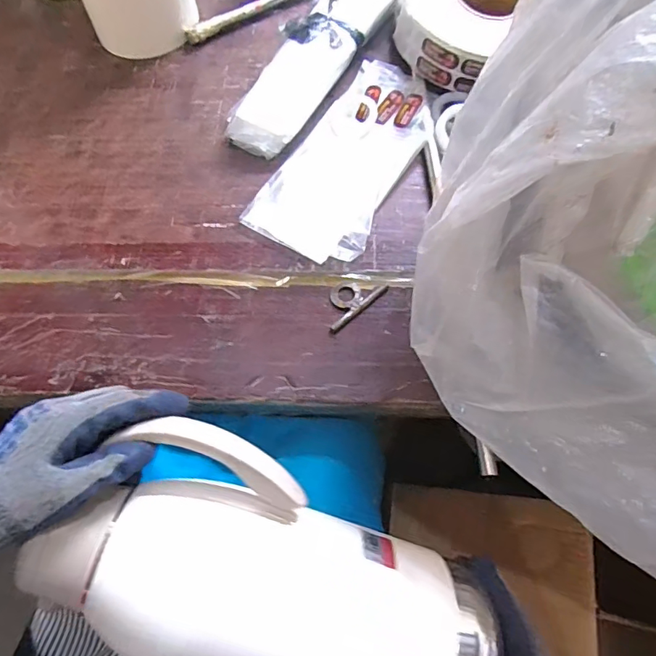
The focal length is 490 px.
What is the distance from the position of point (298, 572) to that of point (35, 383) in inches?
11.85

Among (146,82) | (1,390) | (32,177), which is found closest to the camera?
(1,390)

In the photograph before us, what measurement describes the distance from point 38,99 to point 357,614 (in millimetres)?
644

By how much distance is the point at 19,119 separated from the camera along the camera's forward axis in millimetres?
560

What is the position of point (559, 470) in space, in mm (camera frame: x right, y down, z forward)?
(134, 83, 295)

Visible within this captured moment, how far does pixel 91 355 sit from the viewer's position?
18.25 inches

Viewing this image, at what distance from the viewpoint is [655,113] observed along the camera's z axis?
245 millimetres

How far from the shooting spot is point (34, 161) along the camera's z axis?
0.55 m

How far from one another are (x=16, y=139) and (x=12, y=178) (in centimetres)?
5.4

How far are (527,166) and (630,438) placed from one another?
0.16 m

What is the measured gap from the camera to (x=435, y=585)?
0.34 meters

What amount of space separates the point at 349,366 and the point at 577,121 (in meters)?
0.28

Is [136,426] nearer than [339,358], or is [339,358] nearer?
[136,426]

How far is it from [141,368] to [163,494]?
15.1 centimetres

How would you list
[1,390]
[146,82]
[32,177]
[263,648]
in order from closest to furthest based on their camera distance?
[263,648] < [1,390] < [32,177] < [146,82]

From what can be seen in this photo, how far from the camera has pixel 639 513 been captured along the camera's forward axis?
27.6 cm

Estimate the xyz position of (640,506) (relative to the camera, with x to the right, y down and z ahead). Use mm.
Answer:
(167, 96, 276)

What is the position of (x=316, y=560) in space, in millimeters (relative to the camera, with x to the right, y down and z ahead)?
(-8, 160, 343)

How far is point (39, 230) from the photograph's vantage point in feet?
1.68

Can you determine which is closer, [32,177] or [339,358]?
[339,358]

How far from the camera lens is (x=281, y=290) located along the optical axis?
49.5 cm

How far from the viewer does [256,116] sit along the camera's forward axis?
21.15 inches

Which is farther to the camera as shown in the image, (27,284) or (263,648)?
(27,284)
